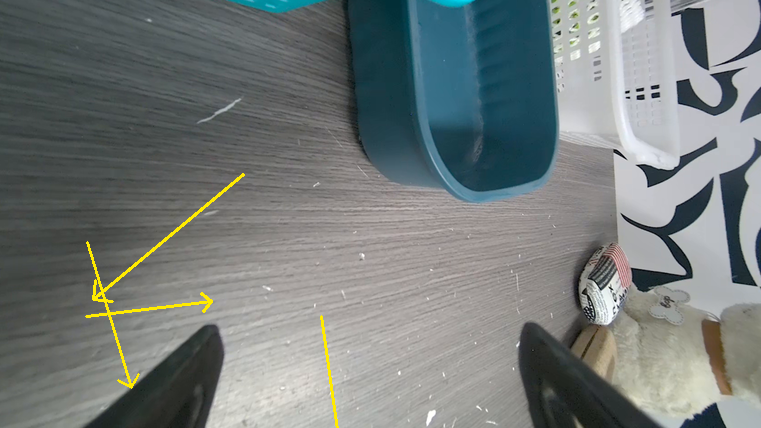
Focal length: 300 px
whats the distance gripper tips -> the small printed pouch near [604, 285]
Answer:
44.2 cm
